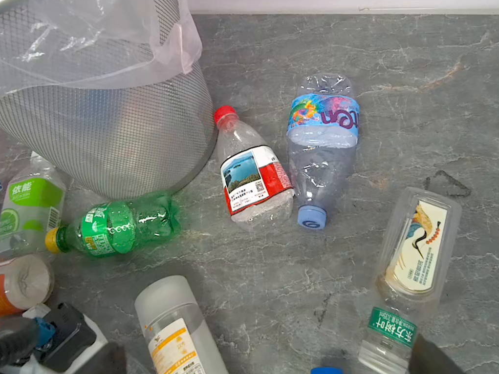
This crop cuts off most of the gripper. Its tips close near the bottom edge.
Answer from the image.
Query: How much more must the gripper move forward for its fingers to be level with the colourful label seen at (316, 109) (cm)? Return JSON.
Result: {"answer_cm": 34}
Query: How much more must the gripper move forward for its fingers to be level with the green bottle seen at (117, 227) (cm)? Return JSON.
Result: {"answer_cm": 25}
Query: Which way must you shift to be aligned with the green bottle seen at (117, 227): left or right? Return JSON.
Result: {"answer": "left"}
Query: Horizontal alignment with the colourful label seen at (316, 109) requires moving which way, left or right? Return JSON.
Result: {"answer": "right"}
